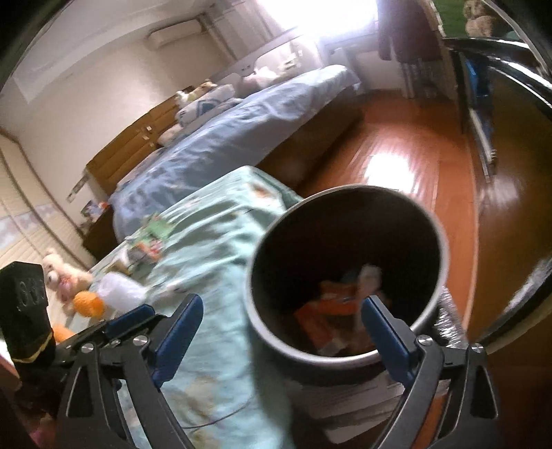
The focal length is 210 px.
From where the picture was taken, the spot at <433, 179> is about thirty inches away.
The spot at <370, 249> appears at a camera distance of ten inches.
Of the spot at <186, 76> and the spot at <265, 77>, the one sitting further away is the spot at <186, 76>.
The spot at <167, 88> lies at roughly seventy-nine inches from the camera.
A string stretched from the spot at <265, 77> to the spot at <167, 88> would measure fifty-five inches.
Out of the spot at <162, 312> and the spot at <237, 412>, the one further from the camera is the spot at <162, 312>.
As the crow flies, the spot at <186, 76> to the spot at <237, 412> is one hundred thirty-two inches.
